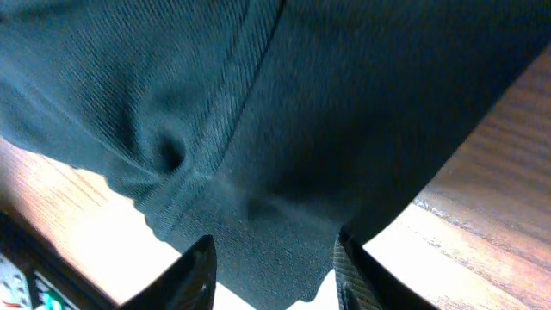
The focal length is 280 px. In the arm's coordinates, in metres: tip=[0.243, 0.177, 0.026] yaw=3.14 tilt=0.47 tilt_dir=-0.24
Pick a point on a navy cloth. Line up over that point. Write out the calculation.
Navy cloth: pixel (270, 115)
Spot straight below the gripper: (306, 211)
Error right in the image ≈ -0.014 m
Error up in the image ≈ 0.042 m
Image right, in the arm's axes = (cos(yaw), sin(yaw)) = (cos(3.14), sin(3.14)) = (-1.000, 0.002)
Image up, in the arm's axes = (-sin(yaw), cos(yaw)) = (-0.002, -1.000)
Move = error right × image right + error up × image up = -0.014 × (-1.000, 0.002) + 0.042 × (-0.002, -1.000) = (0.014, -0.042) m
Goal = tip + move = (0.243, 0.177) + (0.014, -0.042) = (0.257, 0.135) m
Length of the move = √(0.014² + (-0.042)²) = 0.044 m
Lined up before moving (within 0.02 m)? 0.044 ≥ 0.02, so no
